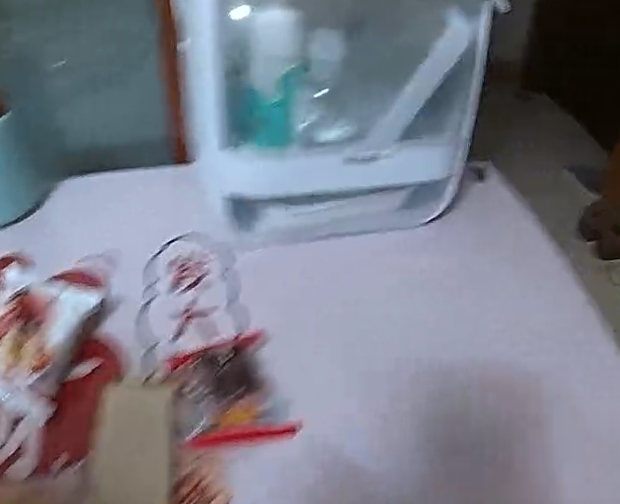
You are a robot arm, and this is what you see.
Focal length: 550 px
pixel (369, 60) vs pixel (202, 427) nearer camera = pixel (202, 427)
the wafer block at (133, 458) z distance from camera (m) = 0.34
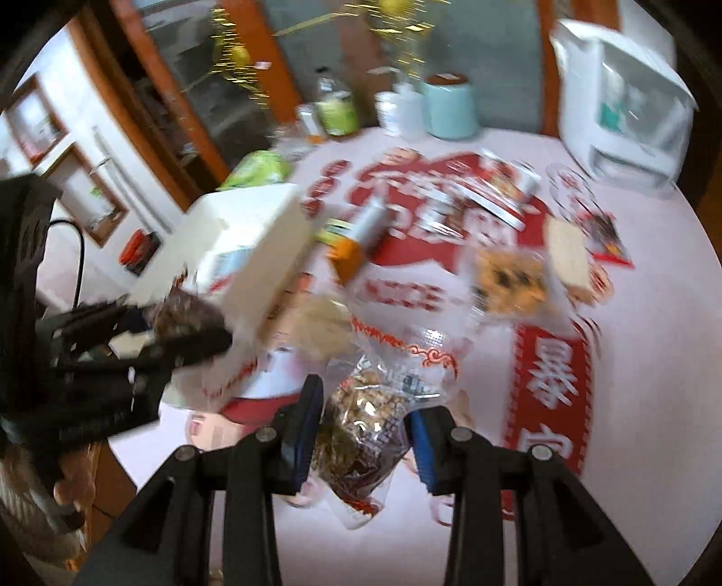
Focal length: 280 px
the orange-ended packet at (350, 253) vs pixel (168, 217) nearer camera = orange-ended packet at (350, 253)
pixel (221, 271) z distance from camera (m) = 0.37
